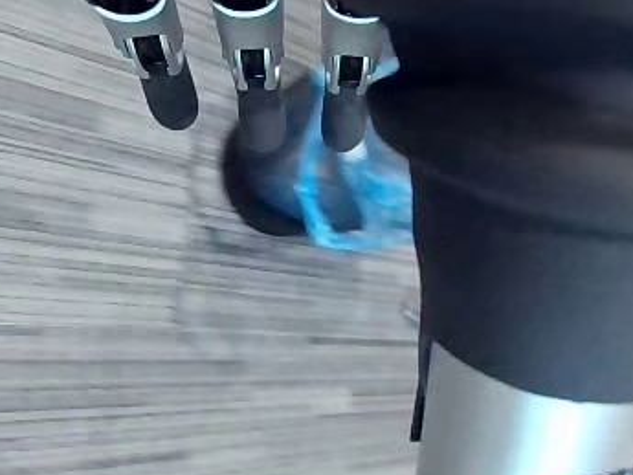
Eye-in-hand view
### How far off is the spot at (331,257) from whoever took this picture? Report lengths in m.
around 0.726 m

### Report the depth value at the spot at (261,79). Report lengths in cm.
around 18.1 cm

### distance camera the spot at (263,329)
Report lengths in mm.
around 666 mm

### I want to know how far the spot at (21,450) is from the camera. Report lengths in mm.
around 539 mm

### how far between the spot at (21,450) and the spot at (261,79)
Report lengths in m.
around 0.499 m

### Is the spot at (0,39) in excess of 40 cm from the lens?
yep

